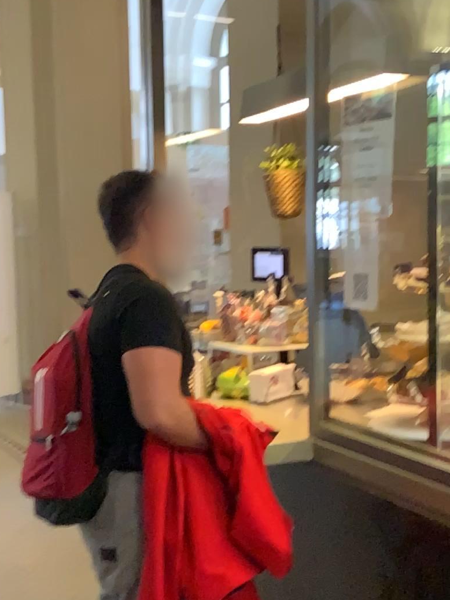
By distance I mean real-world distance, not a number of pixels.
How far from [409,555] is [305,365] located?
0.70m

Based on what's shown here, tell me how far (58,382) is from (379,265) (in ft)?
2.73

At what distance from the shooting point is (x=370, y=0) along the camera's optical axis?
3.93 meters

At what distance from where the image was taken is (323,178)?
91.9 inches

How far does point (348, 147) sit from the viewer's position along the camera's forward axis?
2265 millimetres

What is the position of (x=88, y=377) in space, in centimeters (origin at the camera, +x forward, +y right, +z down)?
(211, -31, 18)

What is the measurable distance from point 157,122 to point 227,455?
1637 mm

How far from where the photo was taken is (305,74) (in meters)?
2.34

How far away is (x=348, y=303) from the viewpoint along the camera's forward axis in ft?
7.59

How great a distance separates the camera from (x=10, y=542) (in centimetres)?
431

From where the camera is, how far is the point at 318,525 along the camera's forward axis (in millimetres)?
2343

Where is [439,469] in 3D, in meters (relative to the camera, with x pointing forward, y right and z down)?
(1.91, 0.45, 0.35)

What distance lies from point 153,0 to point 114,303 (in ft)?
5.33

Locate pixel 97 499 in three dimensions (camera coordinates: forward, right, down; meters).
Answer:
(2.14, -0.30, 0.46)

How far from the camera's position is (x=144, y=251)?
2.29 metres

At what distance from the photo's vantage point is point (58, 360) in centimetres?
214
